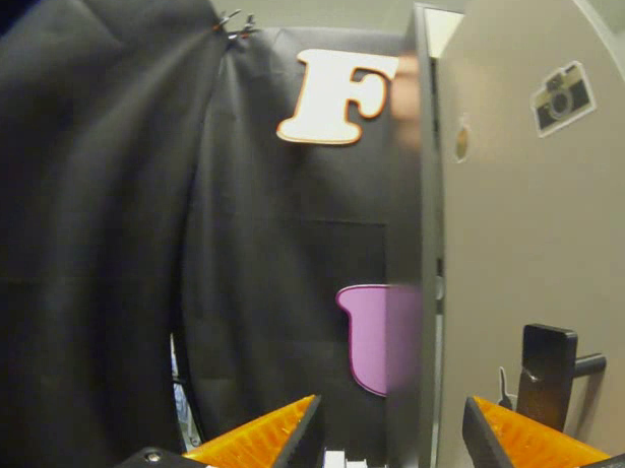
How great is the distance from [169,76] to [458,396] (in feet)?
2.30

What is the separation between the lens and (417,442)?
0.27 m

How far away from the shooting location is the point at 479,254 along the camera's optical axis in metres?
0.23

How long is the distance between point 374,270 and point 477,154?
1.428ft

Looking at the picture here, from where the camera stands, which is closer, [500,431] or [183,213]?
[500,431]

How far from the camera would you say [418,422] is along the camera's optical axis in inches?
10.78

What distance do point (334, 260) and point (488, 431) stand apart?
56.9cm

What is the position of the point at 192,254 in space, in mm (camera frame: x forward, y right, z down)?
(627, -245, 41)

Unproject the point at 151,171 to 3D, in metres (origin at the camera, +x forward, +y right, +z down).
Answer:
(0.510, -0.286, -0.124)

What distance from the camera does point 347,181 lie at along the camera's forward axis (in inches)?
26.06

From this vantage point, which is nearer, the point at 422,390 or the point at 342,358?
the point at 422,390

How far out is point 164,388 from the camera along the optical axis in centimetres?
49.5

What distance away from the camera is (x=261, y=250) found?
0.66 metres

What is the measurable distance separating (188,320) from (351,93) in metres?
0.64

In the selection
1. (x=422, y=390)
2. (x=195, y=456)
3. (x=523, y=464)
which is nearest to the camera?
(x=523, y=464)

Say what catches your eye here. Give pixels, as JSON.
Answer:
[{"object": "black handle", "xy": [549, 375]}]

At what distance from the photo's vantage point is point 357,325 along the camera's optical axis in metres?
0.62

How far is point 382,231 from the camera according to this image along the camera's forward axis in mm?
644
